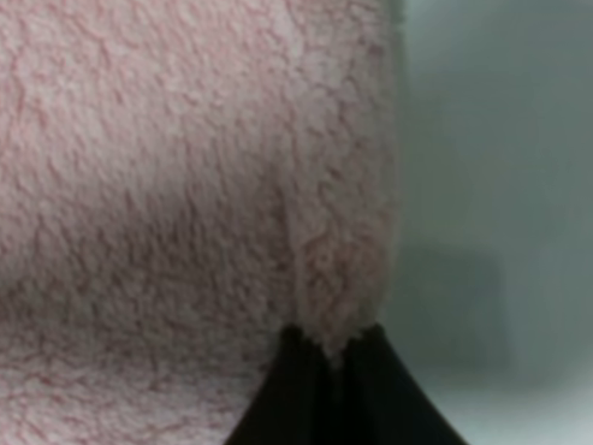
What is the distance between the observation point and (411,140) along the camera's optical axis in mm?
114

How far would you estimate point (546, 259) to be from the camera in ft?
0.392

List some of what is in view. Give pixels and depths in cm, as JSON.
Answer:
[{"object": "fuzzy pink terry towel", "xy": [129, 153], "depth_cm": 11.2}, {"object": "pale grey tabletop", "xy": [538, 153], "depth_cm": 11.4}]

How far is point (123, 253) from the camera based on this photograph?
4.51 inches

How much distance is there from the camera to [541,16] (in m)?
0.109

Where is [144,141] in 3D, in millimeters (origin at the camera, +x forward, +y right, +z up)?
(111, -23, 12)

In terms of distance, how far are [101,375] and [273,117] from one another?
0.050 m

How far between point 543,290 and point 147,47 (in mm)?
74

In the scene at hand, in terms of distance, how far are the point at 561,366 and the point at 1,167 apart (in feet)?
0.315

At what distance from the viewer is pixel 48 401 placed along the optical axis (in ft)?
0.389

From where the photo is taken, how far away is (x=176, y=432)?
120 millimetres

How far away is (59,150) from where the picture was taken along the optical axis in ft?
0.369

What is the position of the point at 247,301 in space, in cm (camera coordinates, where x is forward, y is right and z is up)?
(11.5, -0.8, -1.2)

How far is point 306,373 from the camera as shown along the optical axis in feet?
0.345
